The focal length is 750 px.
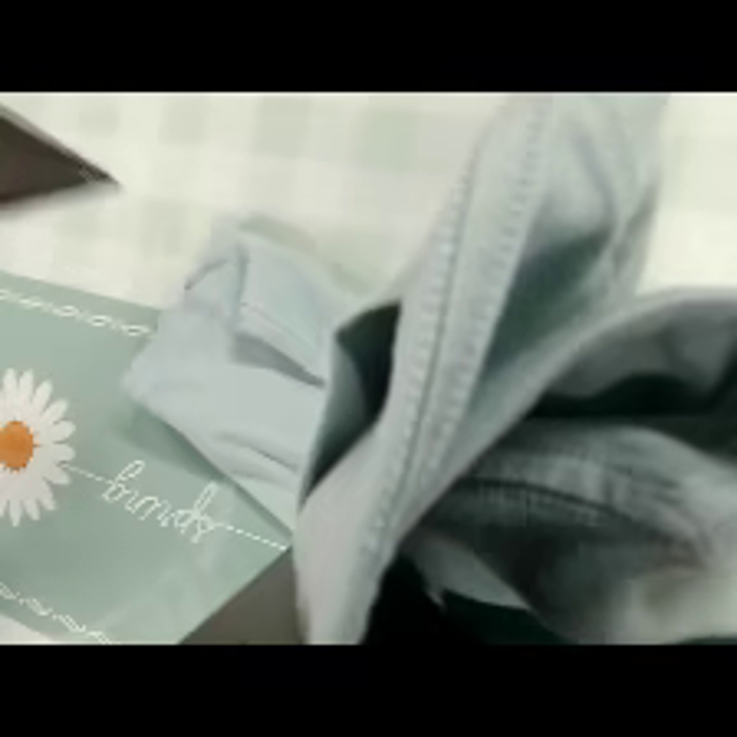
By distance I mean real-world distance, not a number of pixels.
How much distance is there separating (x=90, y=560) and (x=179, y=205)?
272 millimetres

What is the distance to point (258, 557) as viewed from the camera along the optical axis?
508 millimetres

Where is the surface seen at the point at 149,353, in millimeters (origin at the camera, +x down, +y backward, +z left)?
(-40, -539, 122)

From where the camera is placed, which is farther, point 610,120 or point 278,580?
point 610,120

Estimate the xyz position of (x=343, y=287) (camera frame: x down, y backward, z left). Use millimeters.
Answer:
(-77, -476, -15)

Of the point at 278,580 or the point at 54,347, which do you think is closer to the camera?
the point at 278,580

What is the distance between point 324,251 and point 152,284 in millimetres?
138

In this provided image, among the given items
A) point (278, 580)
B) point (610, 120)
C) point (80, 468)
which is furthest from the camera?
point (80, 468)

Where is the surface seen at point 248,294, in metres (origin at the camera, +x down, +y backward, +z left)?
(-0.077, -0.502, 0.048)

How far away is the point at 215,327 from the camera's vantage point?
51.9 centimetres

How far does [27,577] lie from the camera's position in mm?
593

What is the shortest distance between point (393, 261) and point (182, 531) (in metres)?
0.238

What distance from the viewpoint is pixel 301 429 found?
481mm

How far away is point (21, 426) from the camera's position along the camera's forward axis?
601mm

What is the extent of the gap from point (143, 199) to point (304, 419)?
216 millimetres

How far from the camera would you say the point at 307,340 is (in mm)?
481

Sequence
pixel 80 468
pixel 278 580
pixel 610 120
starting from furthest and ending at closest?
pixel 80 468 > pixel 610 120 > pixel 278 580

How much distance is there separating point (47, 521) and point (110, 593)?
80 millimetres

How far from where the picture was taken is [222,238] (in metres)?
0.523

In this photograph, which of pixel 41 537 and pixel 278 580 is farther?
pixel 41 537

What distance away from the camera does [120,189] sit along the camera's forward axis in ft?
1.860

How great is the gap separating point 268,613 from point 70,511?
472mm

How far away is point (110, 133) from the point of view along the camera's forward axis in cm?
57.1
